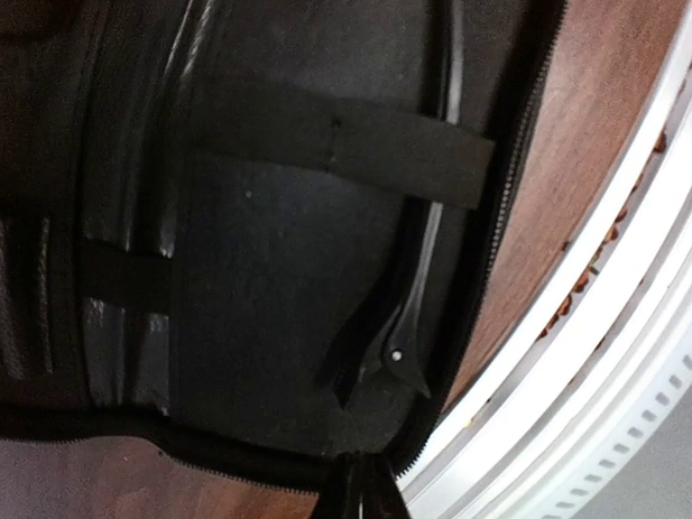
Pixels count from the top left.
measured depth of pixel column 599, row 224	10.9 centimeters.
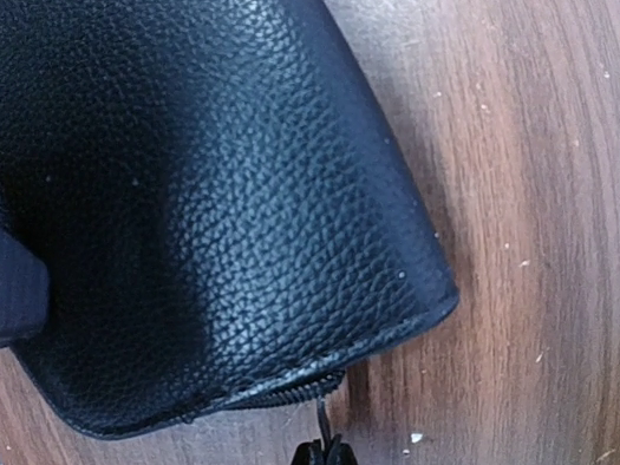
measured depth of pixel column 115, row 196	7.2 centimeters.
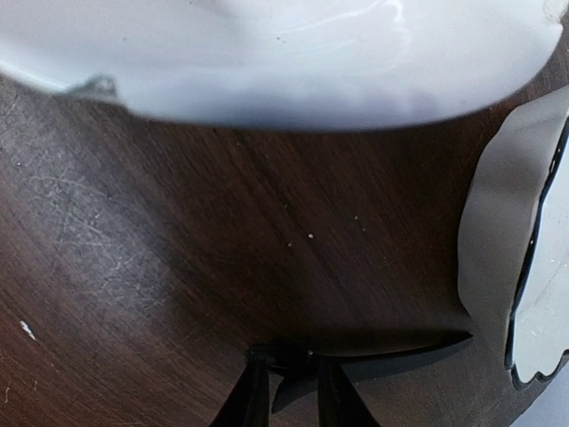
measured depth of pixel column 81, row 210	7.8 centimeters.
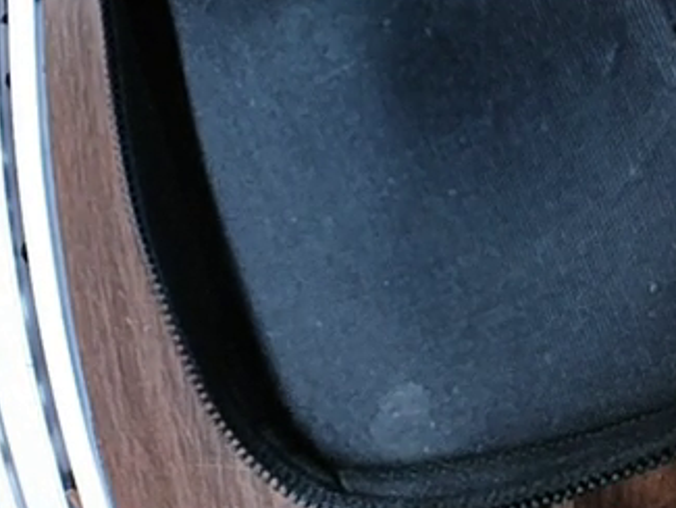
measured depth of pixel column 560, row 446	9.0 centimeters.
